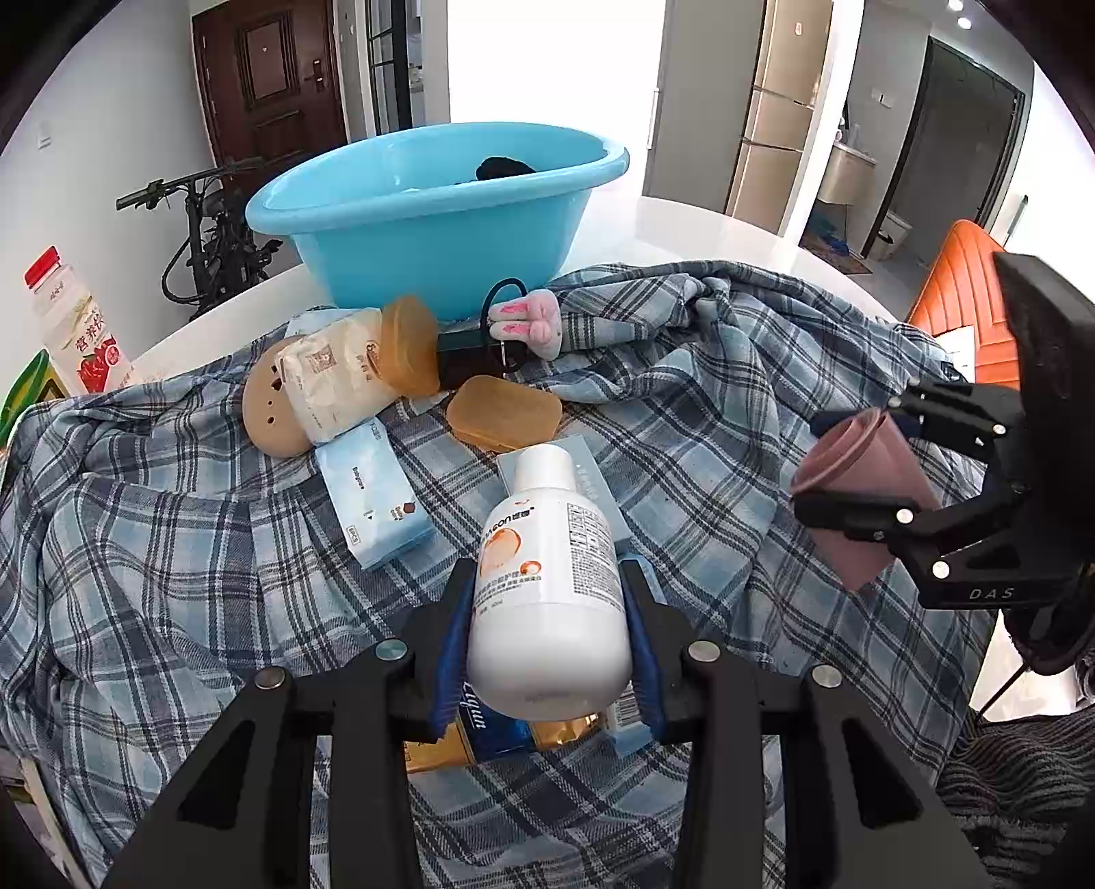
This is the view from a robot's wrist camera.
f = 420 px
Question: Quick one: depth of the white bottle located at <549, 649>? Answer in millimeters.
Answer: 77 mm

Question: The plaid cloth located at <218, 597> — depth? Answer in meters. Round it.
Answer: 0.16 m

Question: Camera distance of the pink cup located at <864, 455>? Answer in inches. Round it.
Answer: 5 in

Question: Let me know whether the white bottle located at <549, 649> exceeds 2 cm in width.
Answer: Yep

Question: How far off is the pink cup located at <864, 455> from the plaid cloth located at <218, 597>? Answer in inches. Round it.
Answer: 12 in

